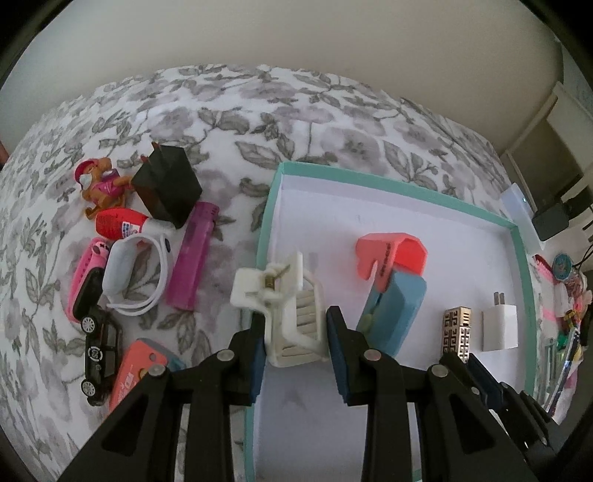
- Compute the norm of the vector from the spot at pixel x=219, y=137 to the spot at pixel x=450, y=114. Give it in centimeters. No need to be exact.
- 45 centimeters.
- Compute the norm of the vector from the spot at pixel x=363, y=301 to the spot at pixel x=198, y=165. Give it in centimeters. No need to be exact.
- 18 centimeters.
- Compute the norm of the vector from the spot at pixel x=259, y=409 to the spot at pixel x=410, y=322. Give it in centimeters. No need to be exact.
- 11 centimeters.
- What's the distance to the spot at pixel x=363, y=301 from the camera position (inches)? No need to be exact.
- 6 inches.
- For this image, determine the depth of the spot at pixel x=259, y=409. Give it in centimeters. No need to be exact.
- 12 centimeters.
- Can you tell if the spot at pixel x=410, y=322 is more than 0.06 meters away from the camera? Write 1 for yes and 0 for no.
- 1
